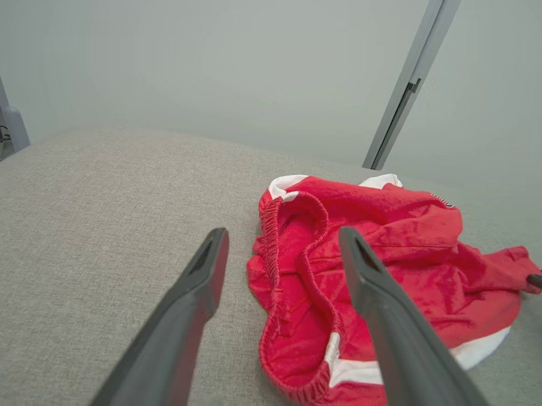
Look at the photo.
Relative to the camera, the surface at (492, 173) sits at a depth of 0.81 meters.
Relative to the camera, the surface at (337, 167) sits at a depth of 0.48 meters.
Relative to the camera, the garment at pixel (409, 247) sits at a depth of 0.25 meters.
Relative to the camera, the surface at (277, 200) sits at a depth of 0.25 meters.
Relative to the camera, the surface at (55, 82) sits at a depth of 0.69 meters.
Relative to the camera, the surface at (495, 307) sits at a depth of 0.22 meters.
